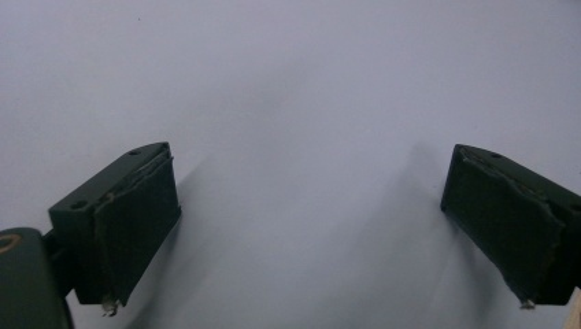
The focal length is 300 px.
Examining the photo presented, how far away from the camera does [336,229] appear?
0.10 m

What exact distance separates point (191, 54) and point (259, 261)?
9.3 centimetres

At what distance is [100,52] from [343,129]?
11.0cm

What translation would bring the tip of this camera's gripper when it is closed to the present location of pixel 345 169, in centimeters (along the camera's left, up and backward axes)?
(-1.0, 0.0, 0.5)

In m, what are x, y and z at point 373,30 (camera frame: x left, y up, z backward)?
(-0.039, 0.063, -0.140)

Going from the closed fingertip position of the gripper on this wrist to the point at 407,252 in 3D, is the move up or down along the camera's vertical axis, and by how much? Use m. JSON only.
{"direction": "down", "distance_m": 0.026}

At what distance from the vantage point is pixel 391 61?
13.2 cm

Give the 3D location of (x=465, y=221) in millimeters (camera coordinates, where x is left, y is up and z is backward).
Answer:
(-49, -16, -83)

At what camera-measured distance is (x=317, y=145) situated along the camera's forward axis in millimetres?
109

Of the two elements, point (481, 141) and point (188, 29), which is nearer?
point (481, 141)

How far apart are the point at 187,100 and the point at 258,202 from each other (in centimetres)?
5.2

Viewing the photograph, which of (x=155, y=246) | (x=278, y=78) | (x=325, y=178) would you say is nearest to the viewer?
(x=155, y=246)

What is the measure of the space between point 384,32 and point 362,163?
0.07m

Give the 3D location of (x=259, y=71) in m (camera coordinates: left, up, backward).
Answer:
(0.013, 0.039, -0.126)

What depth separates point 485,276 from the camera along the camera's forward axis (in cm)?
9.0

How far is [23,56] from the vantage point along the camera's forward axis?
5.00 inches

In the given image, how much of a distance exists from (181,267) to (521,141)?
0.432ft

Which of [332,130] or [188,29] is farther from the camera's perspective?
[188,29]

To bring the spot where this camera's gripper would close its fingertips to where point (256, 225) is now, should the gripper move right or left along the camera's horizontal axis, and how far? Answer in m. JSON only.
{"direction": "left", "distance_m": 0.021}

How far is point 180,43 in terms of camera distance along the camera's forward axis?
0.435ft

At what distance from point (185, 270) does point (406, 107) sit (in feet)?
0.33

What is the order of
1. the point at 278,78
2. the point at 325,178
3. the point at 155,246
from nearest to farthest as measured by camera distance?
1. the point at 155,246
2. the point at 325,178
3. the point at 278,78

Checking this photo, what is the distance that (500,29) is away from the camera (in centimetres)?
14.4

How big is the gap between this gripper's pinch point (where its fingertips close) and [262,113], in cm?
3.1

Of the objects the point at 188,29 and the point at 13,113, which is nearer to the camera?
the point at 13,113

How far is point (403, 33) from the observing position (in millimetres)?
140

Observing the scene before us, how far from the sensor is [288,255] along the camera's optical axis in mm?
92
